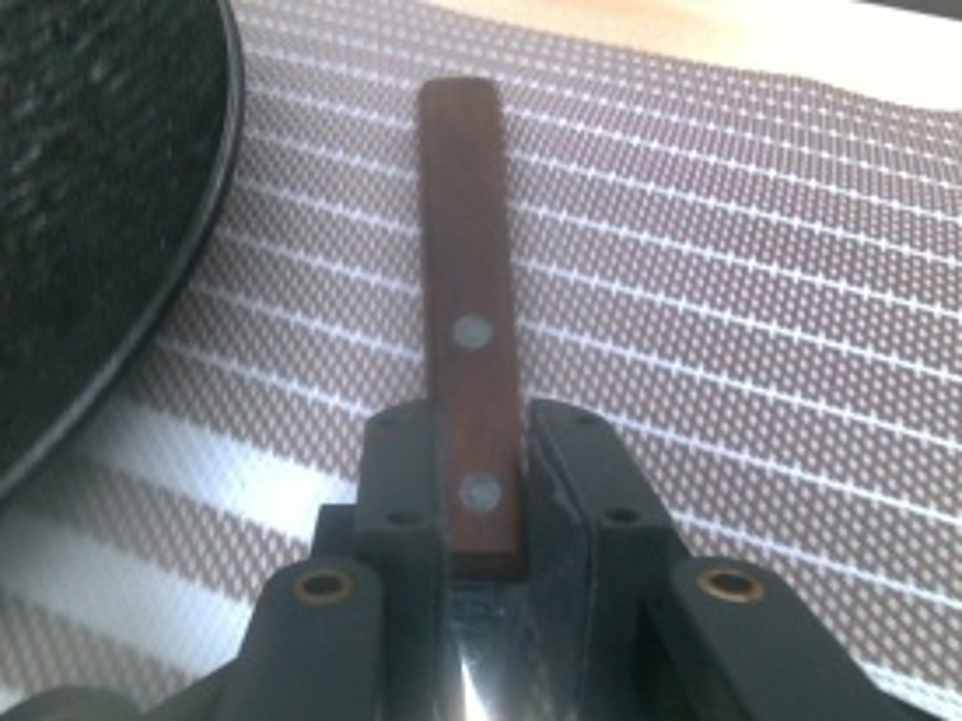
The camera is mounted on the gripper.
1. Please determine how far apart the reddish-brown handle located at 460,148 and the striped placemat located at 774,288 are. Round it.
2 inches
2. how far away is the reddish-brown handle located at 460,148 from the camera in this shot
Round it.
5 inches
